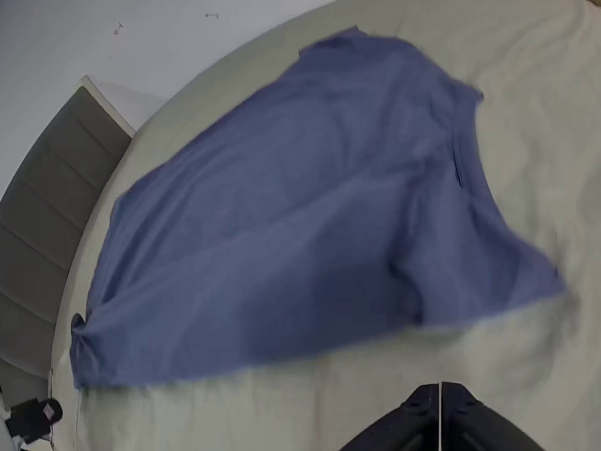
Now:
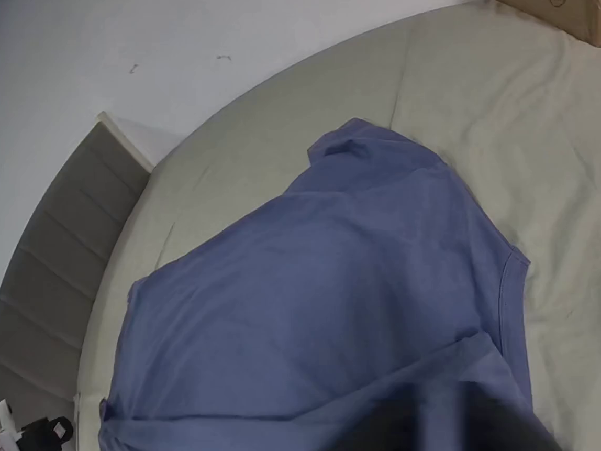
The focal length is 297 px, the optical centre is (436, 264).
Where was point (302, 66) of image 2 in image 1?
[294, 23]
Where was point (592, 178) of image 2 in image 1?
out of view
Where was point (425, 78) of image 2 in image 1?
[427, 27]
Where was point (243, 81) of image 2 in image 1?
[231, 41]
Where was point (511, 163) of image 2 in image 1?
[529, 112]
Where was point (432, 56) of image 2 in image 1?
[436, 8]
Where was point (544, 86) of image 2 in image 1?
[563, 41]
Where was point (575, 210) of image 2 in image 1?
out of view
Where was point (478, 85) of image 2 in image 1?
[488, 35]
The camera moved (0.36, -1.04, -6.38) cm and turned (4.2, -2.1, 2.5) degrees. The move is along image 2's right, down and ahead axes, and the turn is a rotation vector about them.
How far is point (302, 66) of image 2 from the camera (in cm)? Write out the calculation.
Match in image 1: (294, 23)
Lens distortion: too large to triangulate
Depth by eye ≈ 72.0 cm
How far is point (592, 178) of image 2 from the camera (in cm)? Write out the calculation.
Match in image 1: out of view, so can't triangulate
Depth by eye ≈ 26.8 cm
